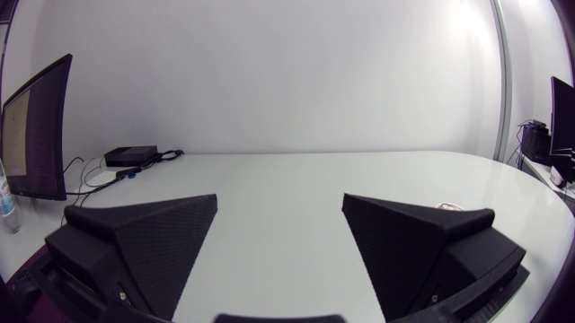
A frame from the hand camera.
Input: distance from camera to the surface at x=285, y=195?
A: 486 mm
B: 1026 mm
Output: A: 486 mm
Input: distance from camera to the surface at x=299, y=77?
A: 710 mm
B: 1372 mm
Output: A: 710 mm
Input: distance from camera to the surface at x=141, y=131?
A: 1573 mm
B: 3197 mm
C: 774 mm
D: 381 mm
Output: C: 774 mm
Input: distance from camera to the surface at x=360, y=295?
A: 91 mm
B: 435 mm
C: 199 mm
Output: C: 199 mm
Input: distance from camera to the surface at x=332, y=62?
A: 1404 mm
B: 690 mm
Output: B: 690 mm
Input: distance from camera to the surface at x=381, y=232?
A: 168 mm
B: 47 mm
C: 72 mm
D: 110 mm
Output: C: 72 mm
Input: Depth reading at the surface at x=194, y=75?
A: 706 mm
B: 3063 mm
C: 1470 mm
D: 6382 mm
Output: A: 706 mm
